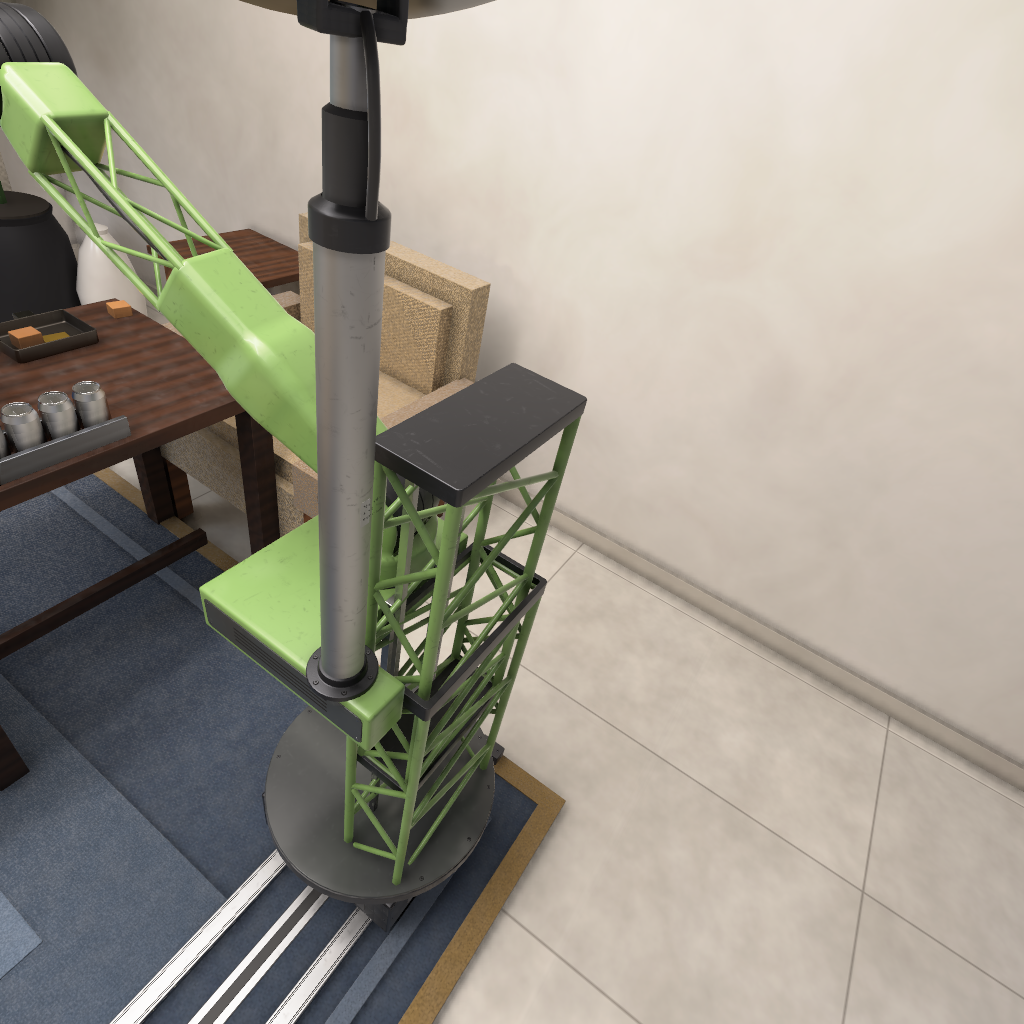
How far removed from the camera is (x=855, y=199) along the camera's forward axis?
1493 mm

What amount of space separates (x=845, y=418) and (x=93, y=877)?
2.138 metres

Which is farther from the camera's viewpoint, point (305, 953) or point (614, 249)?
point (614, 249)

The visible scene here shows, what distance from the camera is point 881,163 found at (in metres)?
1.435

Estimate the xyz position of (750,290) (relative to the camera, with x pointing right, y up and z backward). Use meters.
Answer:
(0.663, 0.616, -1.713)

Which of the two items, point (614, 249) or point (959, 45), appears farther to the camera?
point (614, 249)

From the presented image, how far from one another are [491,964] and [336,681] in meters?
0.988

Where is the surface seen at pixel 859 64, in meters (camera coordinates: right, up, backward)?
(0.776, 1.000, -1.377)

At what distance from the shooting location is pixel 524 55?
5.736 feet

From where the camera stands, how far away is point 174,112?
8.551 ft

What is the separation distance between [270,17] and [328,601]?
7.940 feet

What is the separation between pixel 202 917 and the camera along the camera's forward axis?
128.1 cm

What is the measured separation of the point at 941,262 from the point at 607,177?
89.1cm

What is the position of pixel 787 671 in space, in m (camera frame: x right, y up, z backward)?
(0.958, -0.555, -2.143)

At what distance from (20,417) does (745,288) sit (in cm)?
170.3

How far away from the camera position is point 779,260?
5.383 feet

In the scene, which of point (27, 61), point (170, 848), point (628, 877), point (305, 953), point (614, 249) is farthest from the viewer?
point (614, 249)

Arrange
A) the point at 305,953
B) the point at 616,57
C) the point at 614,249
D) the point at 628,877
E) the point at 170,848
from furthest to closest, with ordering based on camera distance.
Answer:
the point at 614,249 > the point at 616,57 > the point at 628,877 > the point at 170,848 > the point at 305,953

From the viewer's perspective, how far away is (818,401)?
175.2 centimetres

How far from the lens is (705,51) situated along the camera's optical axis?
4.978 ft

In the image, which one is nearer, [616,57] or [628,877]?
[628,877]

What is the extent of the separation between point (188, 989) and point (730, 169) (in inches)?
87.35

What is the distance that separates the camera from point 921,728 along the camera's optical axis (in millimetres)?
2030
